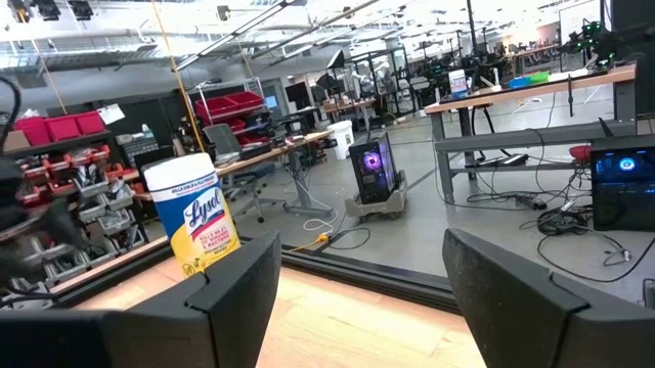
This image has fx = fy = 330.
Seen from the camera, the surface at (x=301, y=210) lies at a depth of 316 cm.
Out of the surface at (x=359, y=92) and the surface at (x=594, y=35), closest to the camera is the surface at (x=594, y=35).
The depth at the surface at (x=520, y=89) is 167 cm.
